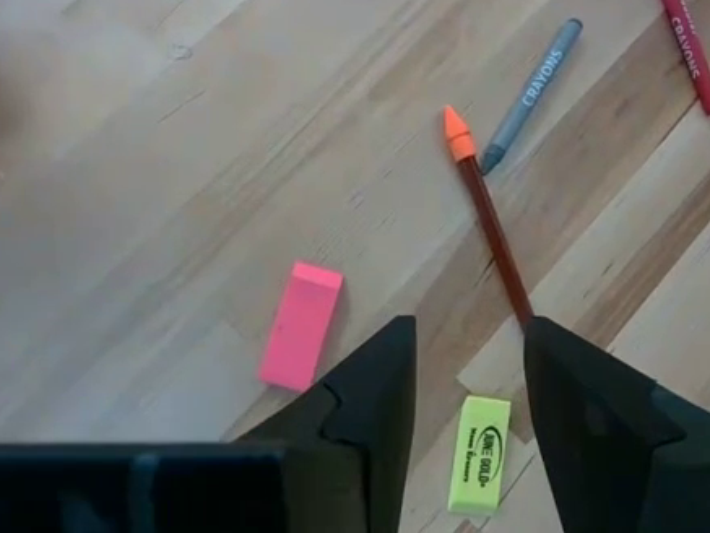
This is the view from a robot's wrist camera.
Measured in the wrist cam image, the grey-blue crayon located at (501, 142)'s vertical distance from the end effector's aim line is 21 mm up.
Relative to the end effector, the grey-blue crayon located at (501, 142) falls on the right.
From the fingertips, the distance to the pink eraser located at (303, 314) comes to 123 mm.
The grey-blue crayon located at (501, 142) lies at roughly 238 mm from the camera.
